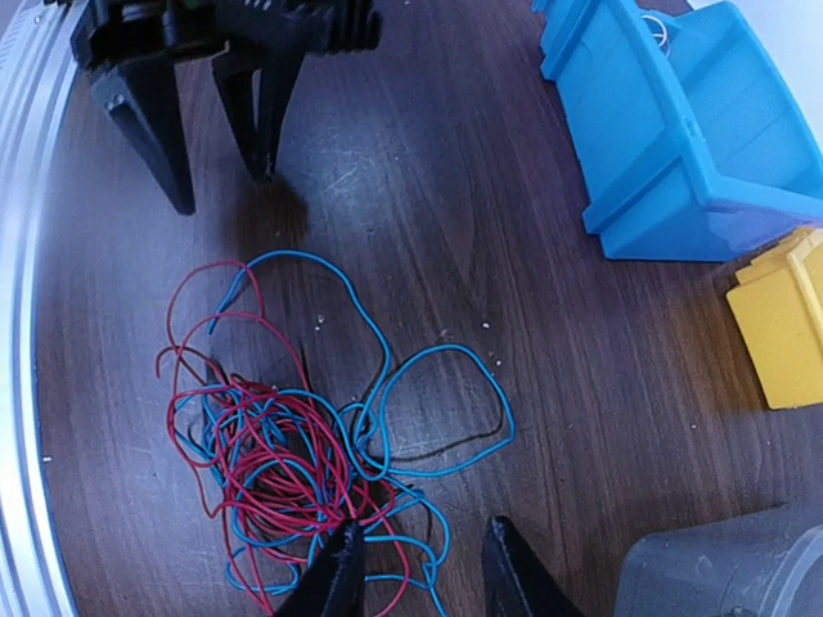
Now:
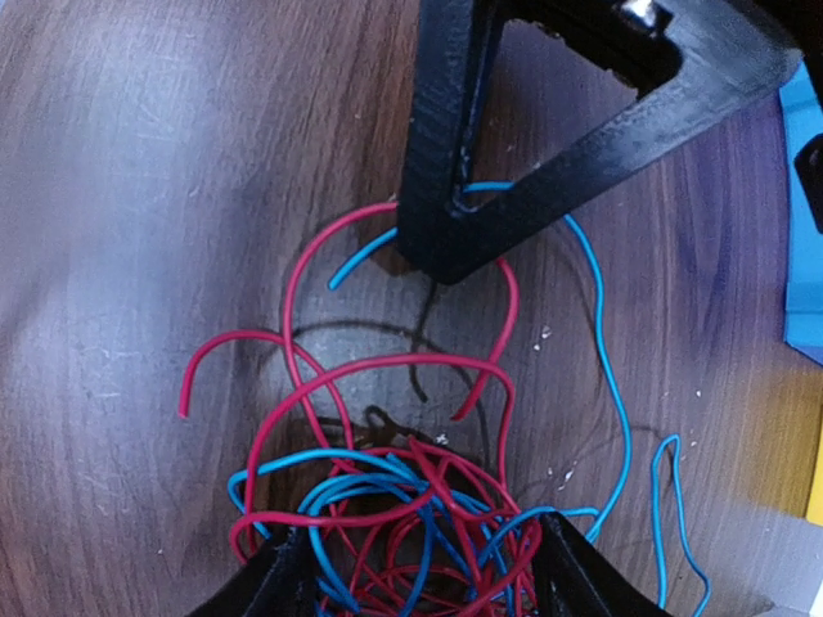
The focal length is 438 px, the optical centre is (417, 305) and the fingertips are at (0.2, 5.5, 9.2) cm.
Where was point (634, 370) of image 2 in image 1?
[402, 323]
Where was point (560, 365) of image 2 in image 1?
[336, 334]
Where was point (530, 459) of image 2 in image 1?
[334, 392]
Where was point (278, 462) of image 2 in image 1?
[183, 398]
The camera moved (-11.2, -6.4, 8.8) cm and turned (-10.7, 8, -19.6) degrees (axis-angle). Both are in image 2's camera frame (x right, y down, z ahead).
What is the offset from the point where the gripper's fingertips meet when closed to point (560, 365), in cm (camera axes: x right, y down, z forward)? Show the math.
In image 1: (336, 334)
Lens distortion: small
With the camera's turn undone = (336, 334) rotated by (10.7, -8, 19.6) degrees = (279, 212)
Shift in x = 279 - 560 = -281 px
Pixels from centre = 279 - 417 = -138 px
Depth = (focal length * move right - pixels from centre * move ahead) / shift = (438 * (-11.2) - (-138) * 8.8) / (-281) = (-4905.6 - (-1214.4)) / (-281) = -3691.2 / (-281) = 13.1 cm
Right of the camera ~ 4.5 cm
Down from the camera ~ 1.9 cm
From the fingertips = (right, down, depth) - fingertips = (4.5, 1.9, 13.1) - (0.2, 5.5, 9.2) = (4.3, -3.6, 3.9) cm
Is that point where the fingertips would close? no
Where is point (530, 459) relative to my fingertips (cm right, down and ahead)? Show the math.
In image 1: (334, 392)
Lens distortion: small
With the camera's turn undone = (334, 392) rotated by (10.7, -8, 19.6) degrees = (260, 268)
Shift in x = 260 - 530 = -270 px
Pixels from centre = 260 - 417 = -157 px
Depth = (focal length * move right - pixels from centre * move ahead) / shift = (438 * (-11.2) - (-157) * 8.8) / (-270) = (-4905.6 - (-1381.6)) / (-270) = -3524 / (-270) = 13.1 cm
Right of the camera ~ 3.6 cm
Down from the camera ~ 4.9 cm
From the fingertips = (right, down, depth) - fingertips = (3.6, 4.9, 13.1) - (0.2, 5.5, 9.2) = (3.4, -0.6, 3.9) cm
Is that point where the fingertips would close? no
